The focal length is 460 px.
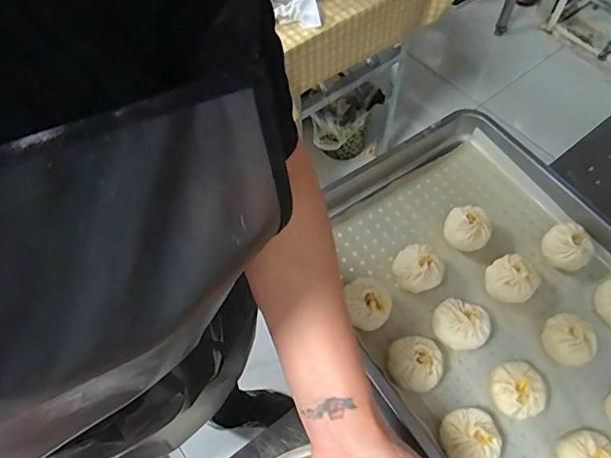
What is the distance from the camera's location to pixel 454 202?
69.7cm

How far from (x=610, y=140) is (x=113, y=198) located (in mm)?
813

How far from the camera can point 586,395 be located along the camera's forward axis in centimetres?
53.8

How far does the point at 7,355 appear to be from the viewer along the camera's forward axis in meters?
0.202

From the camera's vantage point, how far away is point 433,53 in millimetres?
2125

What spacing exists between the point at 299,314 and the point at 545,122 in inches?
74.78

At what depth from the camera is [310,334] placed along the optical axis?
0.370 metres

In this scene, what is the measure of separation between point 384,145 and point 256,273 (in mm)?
1374

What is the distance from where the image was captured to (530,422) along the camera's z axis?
531 millimetres

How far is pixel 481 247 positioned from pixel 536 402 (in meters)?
0.214

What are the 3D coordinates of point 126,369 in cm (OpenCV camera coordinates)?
(-10.0, 7.8, 25.7)

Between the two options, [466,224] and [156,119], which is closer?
[156,119]

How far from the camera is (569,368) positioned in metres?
0.553

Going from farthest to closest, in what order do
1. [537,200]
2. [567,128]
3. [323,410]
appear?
[567,128] > [537,200] > [323,410]

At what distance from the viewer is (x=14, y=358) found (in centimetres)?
20.5

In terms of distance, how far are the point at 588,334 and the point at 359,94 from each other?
118.8 centimetres

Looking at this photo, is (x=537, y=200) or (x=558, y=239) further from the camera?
(x=537, y=200)

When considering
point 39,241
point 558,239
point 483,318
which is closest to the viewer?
point 39,241

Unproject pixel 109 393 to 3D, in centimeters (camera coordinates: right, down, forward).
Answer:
(-11.3, 9.5, 26.6)

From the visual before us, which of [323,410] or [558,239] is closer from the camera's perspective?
[323,410]

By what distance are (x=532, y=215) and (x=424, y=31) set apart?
171.9cm

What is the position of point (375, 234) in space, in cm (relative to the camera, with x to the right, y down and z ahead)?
(10.1, 0.8, 66.8)

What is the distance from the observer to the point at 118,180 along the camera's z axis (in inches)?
8.45
